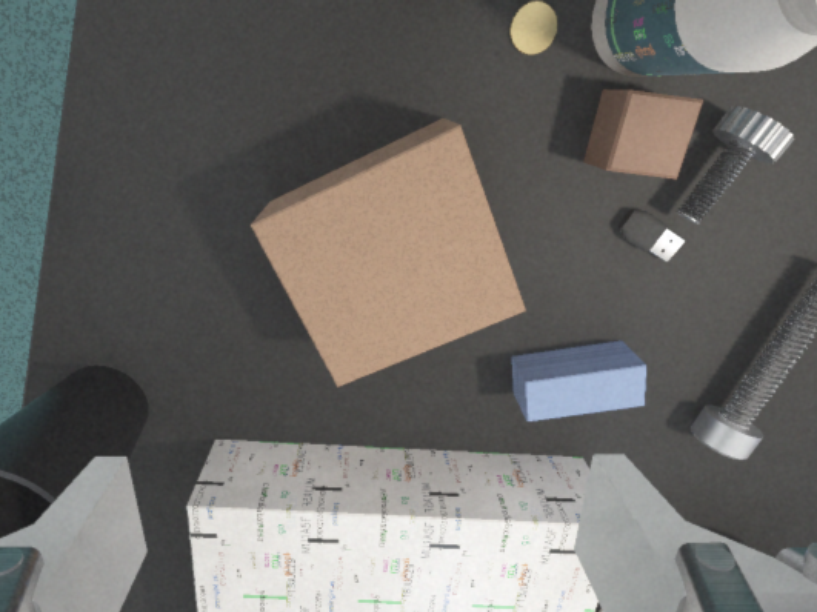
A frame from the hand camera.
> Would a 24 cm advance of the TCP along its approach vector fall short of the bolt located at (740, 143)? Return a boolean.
False
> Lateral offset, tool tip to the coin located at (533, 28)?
Right: 7 cm.
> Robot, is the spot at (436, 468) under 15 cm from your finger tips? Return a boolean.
False
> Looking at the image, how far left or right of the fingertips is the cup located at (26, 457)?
Left: 13 cm.
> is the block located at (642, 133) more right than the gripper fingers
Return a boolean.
True
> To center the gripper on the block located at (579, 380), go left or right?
Right.
